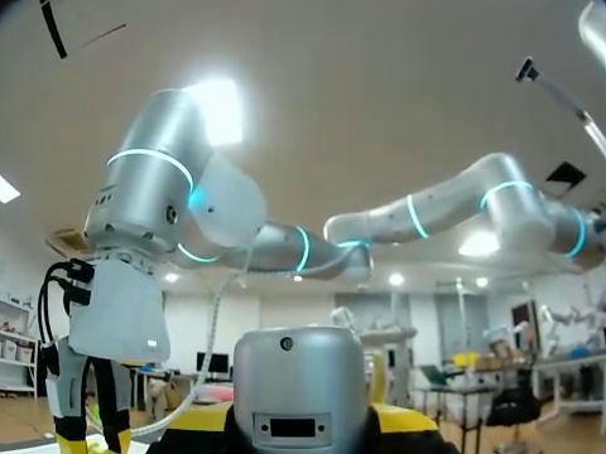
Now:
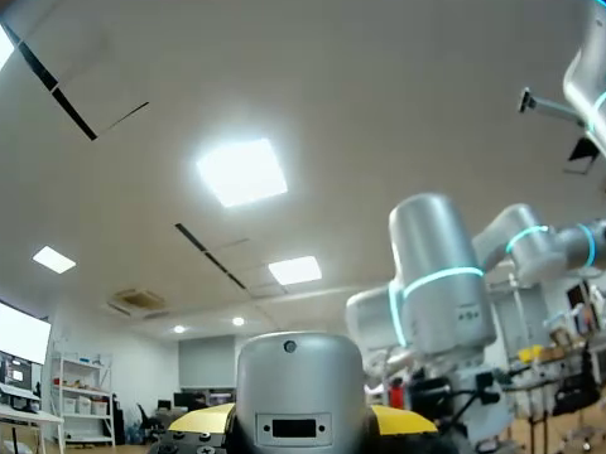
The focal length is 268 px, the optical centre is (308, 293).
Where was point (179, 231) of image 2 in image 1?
hidden
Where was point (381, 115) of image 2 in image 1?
[361, 82]
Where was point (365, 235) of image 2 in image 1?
[315, 206]
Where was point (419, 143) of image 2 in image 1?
[394, 120]
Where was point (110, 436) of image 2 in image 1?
[32, 386]
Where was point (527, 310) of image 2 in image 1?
[468, 316]
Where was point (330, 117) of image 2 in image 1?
[305, 72]
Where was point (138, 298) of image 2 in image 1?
[75, 239]
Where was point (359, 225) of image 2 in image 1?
[310, 193]
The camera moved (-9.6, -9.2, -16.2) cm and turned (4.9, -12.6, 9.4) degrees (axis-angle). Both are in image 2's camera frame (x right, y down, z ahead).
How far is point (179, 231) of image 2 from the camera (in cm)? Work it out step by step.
Same point in image 1: hidden, so can't triangulate
Estimated depth ≈ 250.4 cm
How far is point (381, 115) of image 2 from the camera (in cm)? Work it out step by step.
Same point in image 1: (361, 82)
Lens distortion: too large to triangulate
Estimated depth ≈ 155.4 cm
